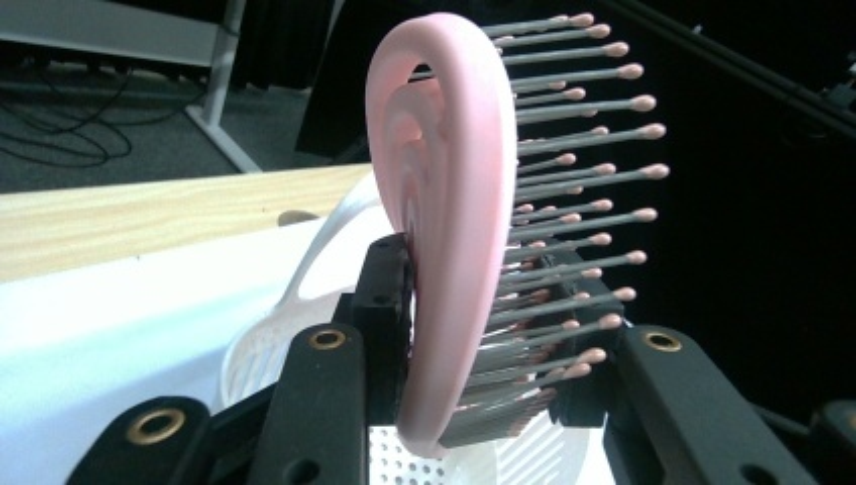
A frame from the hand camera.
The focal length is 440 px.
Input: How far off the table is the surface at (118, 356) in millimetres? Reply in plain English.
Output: Its height is 0 millimetres.
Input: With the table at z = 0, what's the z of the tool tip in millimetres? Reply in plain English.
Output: I'd estimate 155 millimetres.
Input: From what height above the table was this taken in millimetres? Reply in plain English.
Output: It's 214 millimetres up.
